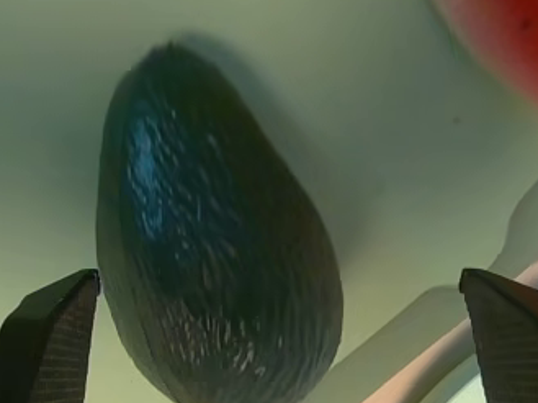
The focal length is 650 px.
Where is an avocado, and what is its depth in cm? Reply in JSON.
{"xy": [215, 249], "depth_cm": 14.4}
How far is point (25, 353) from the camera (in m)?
0.10
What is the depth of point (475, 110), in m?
0.19
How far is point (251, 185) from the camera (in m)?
0.15
